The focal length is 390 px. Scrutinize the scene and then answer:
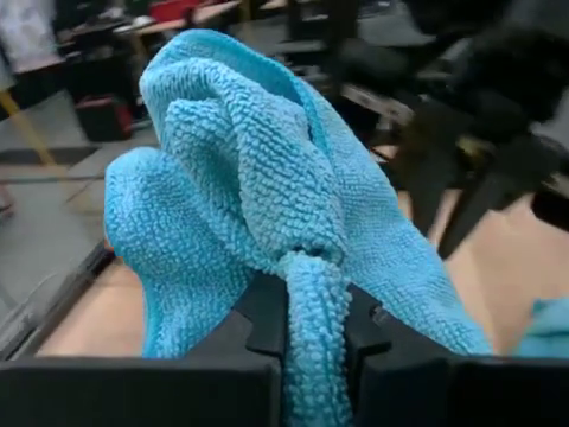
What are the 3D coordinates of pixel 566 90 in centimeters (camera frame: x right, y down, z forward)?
(14.6, -6.4, 20.9)

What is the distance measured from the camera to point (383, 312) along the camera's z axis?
7.4cm

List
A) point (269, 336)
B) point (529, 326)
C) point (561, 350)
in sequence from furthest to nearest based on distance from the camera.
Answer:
point (529, 326) > point (561, 350) > point (269, 336)

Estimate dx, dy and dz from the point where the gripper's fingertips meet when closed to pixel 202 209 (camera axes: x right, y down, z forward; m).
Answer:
(-0.027, -0.021, 0.003)

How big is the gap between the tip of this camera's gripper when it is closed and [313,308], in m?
0.032

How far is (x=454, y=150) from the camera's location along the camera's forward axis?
228mm

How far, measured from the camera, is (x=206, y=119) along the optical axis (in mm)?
110

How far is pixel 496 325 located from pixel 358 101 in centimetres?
31.3

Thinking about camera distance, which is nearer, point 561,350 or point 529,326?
point 561,350

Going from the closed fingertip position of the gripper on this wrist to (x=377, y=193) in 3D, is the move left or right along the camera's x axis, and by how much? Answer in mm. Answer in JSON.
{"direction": "right", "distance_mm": 28}

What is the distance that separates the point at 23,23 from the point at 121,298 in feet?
19.416

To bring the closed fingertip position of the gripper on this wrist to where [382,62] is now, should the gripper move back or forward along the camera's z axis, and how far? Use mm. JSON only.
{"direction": "forward", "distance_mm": 129}

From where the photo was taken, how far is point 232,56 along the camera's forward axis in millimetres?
137

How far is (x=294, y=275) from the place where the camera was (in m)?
0.088

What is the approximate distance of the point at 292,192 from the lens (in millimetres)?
100

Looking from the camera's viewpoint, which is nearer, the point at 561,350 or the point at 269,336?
the point at 269,336

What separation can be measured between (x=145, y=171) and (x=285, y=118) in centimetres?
4.6

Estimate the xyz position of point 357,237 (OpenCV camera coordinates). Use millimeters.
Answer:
(22, 7, 120)

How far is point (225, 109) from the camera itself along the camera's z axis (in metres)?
0.112

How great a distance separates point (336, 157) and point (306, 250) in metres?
0.040

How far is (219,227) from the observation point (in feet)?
0.358

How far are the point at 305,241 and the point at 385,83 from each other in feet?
0.585

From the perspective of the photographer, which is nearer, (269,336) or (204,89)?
(269,336)

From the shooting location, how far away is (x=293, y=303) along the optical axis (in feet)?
0.267

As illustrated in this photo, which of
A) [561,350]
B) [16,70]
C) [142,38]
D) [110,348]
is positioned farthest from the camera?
[16,70]

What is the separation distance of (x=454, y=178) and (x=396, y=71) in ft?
0.240

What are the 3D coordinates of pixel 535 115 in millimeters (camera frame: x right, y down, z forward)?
(142, -55, 226)
